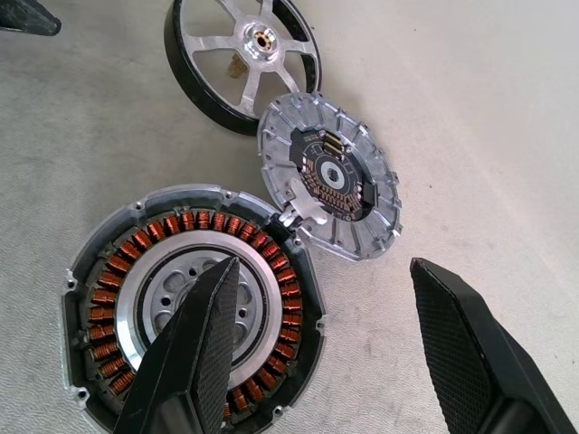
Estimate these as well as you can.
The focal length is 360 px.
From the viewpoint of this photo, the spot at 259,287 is 0.13 m away.
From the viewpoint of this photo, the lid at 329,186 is 0.17 m away.
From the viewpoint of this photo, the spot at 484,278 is 0.21 m away.
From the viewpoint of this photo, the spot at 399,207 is 0.19 m away.
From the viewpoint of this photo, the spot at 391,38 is 0.27 m away.
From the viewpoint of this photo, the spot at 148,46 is 0.19 m away.
